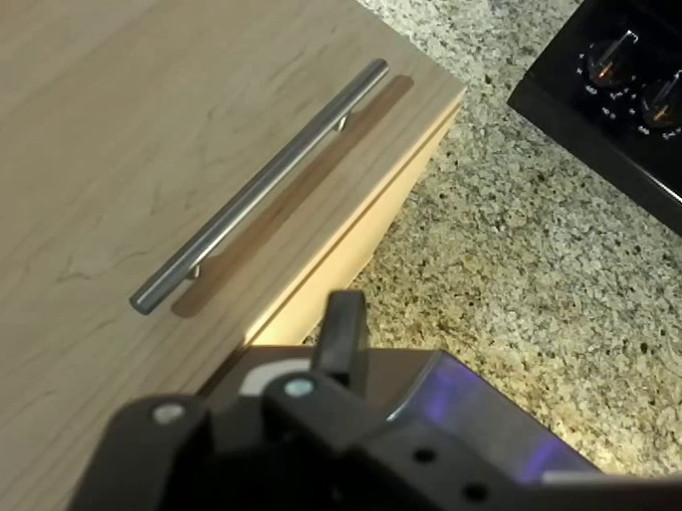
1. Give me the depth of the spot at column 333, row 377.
4.9 in.
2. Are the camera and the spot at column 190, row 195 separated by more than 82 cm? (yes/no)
No.
